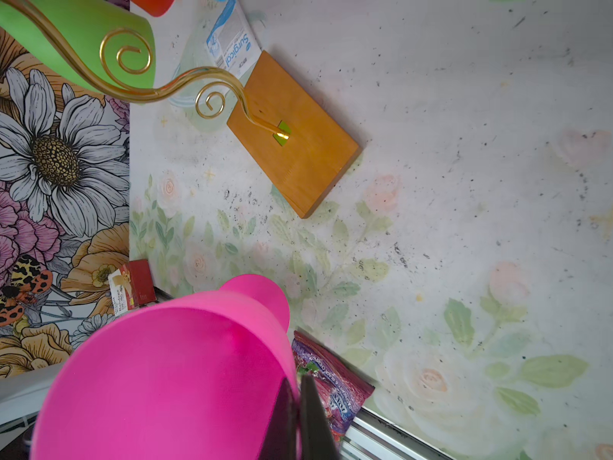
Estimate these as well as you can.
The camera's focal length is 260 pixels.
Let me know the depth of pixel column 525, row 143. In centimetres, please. 26.1
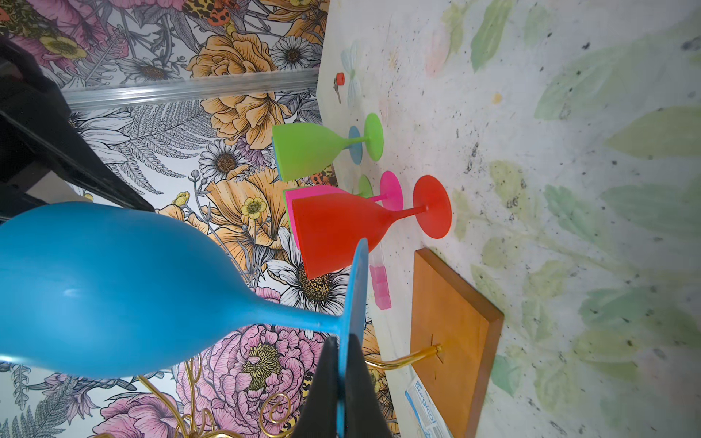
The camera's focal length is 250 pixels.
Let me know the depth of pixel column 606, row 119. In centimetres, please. 13.7
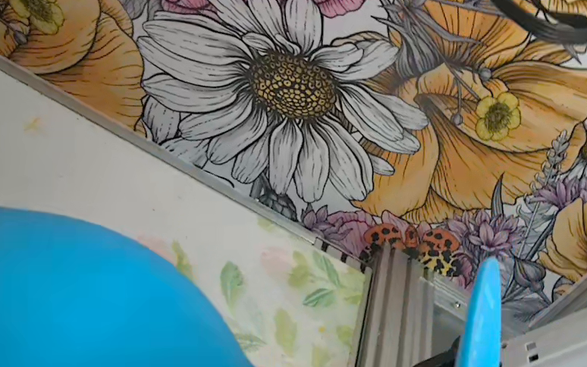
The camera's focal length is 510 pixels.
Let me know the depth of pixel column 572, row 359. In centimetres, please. 32.1
